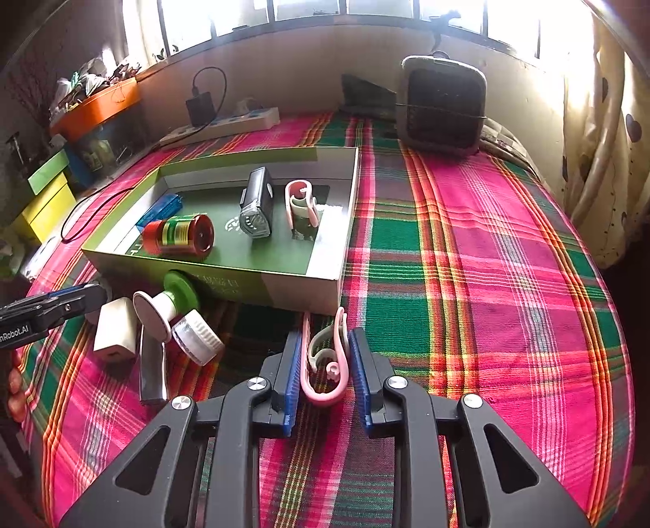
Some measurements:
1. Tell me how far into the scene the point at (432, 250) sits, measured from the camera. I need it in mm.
169 millimetres from the camera.
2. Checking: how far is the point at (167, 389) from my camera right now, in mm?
I'd estimate 110 millimetres.
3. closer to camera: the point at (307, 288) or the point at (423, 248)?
The point at (307, 288) is closer to the camera.
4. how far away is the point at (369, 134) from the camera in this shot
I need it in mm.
It's about 330 millimetres away.
